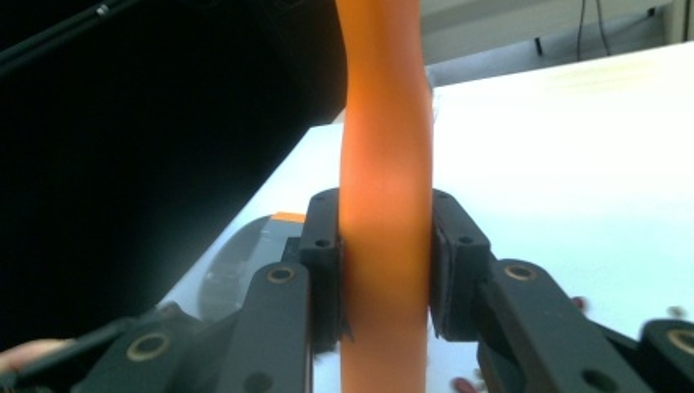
Which of pixel x=617, y=238 and pixel x=249, y=141 is the camera farther from?
Answer: Pixel x=249, y=141
Compare pixel x=108, y=256 with pixel x=247, y=25: which one is closer to the camera?
Answer: Pixel x=108, y=256
Which object, pixel x=113, y=303 or pixel x=657, y=210, has more distance to the camera?
Answer: Pixel x=113, y=303
Estimate the camera's range to pixel x=465, y=112. No need to be exact.
Answer: 40cm
